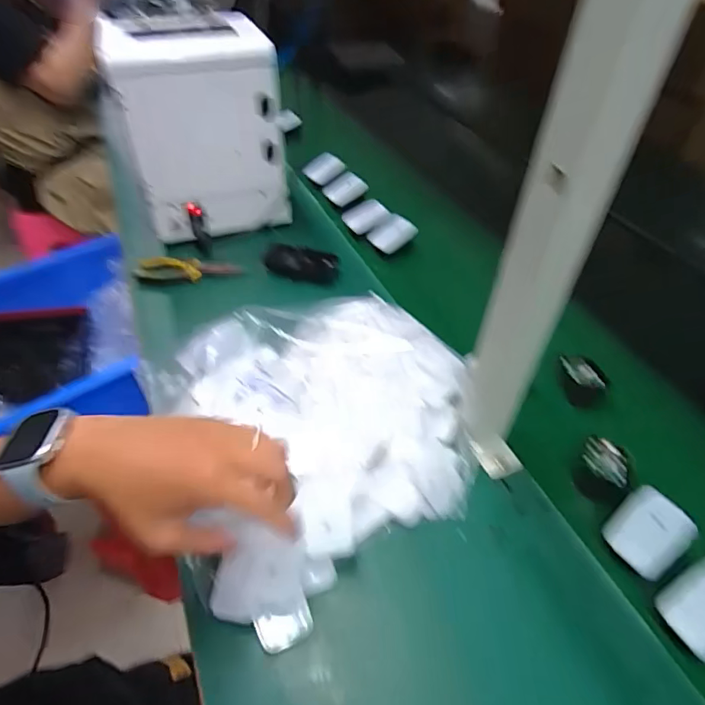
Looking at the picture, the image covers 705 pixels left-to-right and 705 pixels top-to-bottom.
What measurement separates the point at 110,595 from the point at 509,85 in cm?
167.8

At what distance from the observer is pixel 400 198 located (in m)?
1.15

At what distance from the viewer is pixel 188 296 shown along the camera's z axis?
711mm

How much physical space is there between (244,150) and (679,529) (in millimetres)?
712

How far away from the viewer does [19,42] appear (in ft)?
4.00

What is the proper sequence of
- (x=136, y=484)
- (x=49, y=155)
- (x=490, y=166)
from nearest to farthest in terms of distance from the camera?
(x=136, y=484)
(x=49, y=155)
(x=490, y=166)

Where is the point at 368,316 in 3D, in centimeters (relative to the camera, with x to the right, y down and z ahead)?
(1.8, -4.1, 54.7)

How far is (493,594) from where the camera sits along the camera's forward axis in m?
0.41

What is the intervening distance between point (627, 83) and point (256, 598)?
436 mm

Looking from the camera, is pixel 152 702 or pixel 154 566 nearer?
pixel 152 702

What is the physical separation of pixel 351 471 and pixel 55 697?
34.0cm

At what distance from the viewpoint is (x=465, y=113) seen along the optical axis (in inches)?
59.03

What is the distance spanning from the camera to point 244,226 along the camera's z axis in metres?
0.81

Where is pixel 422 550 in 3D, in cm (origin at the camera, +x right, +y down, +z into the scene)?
(6.3, 17.8, 42.8)

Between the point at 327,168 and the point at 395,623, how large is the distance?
805 mm

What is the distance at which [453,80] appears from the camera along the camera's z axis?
4.754 feet

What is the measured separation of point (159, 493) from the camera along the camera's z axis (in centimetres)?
31.4

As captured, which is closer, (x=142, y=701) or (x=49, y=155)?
(x=142, y=701)

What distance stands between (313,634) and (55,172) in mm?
1364

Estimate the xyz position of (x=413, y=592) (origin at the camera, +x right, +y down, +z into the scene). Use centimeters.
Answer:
(5.3, 20.8, 41.2)

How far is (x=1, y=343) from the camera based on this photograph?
91.1 centimetres

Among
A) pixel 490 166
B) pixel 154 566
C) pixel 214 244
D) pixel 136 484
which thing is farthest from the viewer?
pixel 490 166
